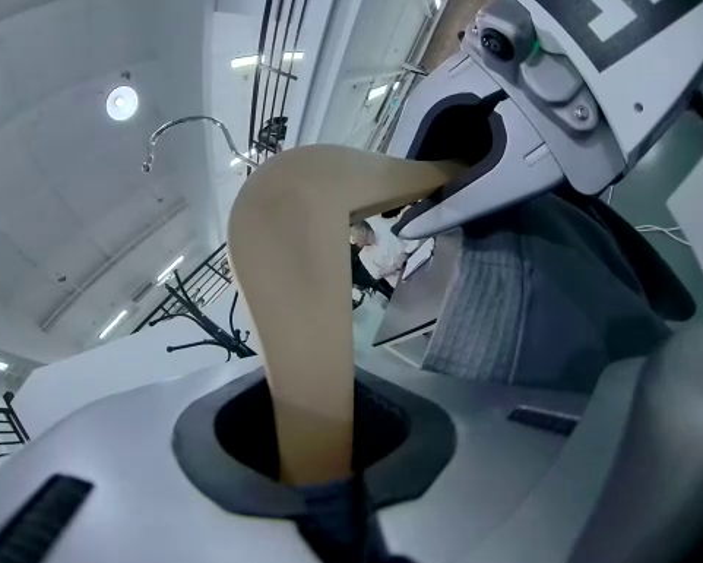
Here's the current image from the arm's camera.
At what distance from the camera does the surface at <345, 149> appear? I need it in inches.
4 in.
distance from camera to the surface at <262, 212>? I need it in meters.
0.08 m.
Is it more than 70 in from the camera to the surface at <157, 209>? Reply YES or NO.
YES.
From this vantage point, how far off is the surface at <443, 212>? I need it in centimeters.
12 cm.
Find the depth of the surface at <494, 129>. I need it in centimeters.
9 cm.
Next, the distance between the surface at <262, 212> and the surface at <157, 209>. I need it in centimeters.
620 cm.
